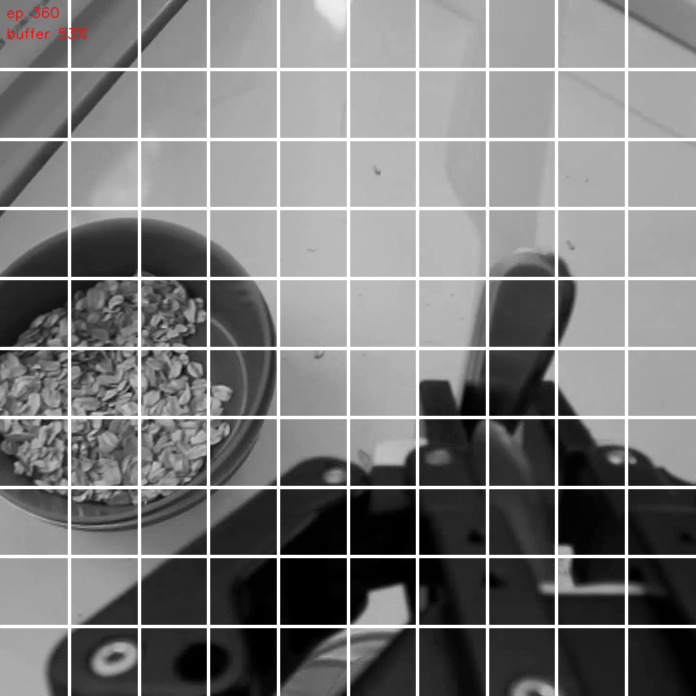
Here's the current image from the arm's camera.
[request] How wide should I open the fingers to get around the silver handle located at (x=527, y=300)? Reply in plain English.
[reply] Width-wise, the silver handle located at (x=527, y=300) comes in at 0.018 m.
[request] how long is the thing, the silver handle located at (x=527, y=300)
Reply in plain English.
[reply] The physical length of the silver handle located at (x=527, y=300) comes to roughly 0.038 m.
